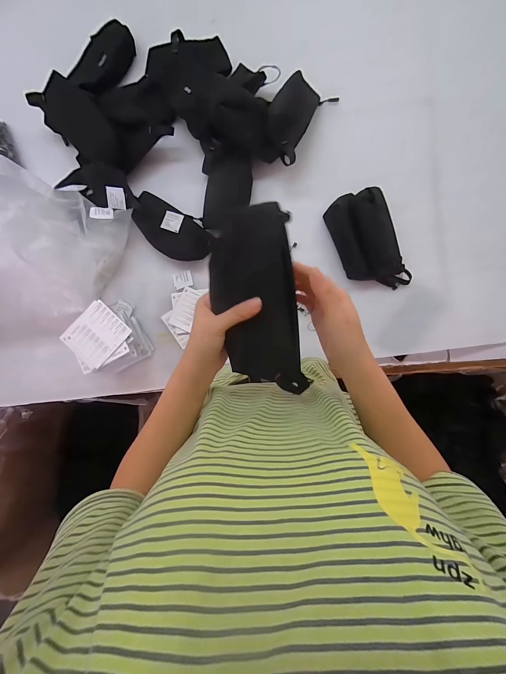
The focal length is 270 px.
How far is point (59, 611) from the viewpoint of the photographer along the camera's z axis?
17.8cm

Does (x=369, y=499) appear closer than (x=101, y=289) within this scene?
Yes

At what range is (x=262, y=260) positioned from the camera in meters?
0.264

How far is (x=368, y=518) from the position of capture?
0.188m

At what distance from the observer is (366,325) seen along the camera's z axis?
610 millimetres

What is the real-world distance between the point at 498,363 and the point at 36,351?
1065 millimetres

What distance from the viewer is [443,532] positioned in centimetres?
18.4

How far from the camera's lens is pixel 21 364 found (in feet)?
2.046

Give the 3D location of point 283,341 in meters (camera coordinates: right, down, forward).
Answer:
(0.034, 0.005, 0.291)

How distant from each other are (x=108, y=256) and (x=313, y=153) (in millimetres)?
513

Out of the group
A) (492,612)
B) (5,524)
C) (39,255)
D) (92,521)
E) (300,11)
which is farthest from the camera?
(5,524)

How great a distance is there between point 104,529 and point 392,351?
0.586 meters

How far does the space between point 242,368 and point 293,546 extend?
0.579 feet

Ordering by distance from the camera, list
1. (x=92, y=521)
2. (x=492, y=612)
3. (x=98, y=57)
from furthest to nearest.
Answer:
(x=98, y=57) > (x=92, y=521) > (x=492, y=612)

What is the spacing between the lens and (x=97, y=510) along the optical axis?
0.282m

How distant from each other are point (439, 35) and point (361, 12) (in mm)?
208

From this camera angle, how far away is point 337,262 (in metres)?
0.598

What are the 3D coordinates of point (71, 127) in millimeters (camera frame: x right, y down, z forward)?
(-381, -439, 557)

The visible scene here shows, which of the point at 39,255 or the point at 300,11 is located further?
the point at 300,11

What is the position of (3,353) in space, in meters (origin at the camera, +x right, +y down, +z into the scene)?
(-0.584, 0.038, 0.623)

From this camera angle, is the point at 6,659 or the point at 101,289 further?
the point at 101,289

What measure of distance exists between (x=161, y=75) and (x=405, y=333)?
0.780 m

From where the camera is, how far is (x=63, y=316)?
0.563 metres
